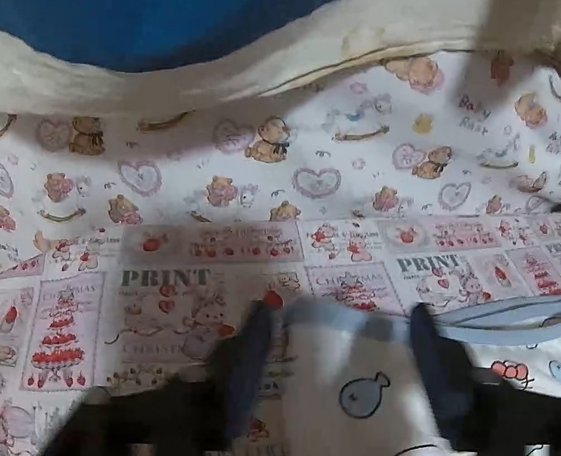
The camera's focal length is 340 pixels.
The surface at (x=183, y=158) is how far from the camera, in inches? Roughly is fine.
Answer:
9 inches
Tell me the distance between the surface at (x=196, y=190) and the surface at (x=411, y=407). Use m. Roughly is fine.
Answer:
0.19 metres
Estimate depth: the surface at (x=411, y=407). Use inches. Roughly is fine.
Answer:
5 inches
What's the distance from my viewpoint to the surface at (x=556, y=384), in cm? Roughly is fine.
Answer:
14 centimetres
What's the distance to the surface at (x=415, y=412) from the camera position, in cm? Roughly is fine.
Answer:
11 centimetres
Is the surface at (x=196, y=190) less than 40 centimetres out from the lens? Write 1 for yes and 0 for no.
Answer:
1
